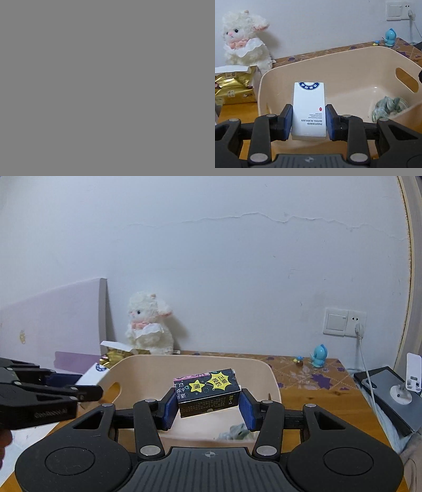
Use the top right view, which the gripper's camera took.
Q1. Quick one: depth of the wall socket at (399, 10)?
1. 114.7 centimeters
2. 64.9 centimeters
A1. 2

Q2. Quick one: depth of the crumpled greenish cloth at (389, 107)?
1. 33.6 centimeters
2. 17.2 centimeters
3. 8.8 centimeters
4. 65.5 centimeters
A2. 1

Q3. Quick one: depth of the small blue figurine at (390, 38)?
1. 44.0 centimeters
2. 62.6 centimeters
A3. 2

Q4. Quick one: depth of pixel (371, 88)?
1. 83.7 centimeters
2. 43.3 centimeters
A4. 2

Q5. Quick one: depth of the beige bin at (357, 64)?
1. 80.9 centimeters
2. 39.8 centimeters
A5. 2

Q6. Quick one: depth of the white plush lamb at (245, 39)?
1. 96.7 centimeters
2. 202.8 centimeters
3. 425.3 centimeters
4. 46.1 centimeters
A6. 4

